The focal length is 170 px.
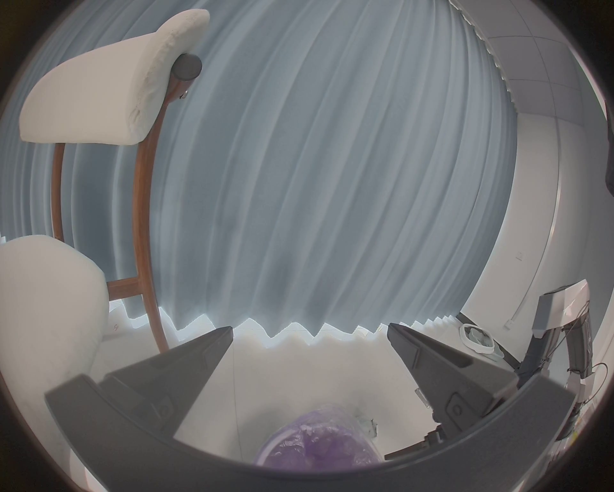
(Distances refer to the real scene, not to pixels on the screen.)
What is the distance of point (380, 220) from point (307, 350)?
0.658 metres

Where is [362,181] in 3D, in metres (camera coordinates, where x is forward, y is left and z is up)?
(0.568, -0.199, 0.237)

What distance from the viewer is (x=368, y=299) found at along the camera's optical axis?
75.3cm

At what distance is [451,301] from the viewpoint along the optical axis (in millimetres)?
1160

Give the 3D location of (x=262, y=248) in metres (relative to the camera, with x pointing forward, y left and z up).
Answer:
(0.555, 0.156, -0.006)

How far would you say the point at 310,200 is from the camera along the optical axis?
1.651 ft

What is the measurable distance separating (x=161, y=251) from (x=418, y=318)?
5.044 ft

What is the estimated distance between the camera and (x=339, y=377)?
57.5 centimetres

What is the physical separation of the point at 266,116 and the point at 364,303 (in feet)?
2.729

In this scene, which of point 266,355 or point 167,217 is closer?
point 167,217

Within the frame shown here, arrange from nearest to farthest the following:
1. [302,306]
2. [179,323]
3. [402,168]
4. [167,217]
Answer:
[167,217] < [179,323] < [402,168] < [302,306]

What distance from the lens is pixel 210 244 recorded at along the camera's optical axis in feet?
1.666

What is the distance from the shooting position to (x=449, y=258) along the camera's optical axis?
2.918 ft

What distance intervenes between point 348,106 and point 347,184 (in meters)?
0.259

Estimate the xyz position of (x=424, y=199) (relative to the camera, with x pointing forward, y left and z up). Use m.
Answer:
(0.640, -0.528, 0.212)

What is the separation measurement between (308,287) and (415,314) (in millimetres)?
884

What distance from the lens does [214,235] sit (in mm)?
504

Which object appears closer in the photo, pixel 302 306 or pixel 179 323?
pixel 179 323

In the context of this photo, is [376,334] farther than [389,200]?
Yes

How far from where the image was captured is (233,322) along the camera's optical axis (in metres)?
0.585

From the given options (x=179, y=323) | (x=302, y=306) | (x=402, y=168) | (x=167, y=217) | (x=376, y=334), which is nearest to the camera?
(x=167, y=217)

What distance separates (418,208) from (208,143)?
80.1 centimetres

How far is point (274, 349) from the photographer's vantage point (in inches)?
24.32
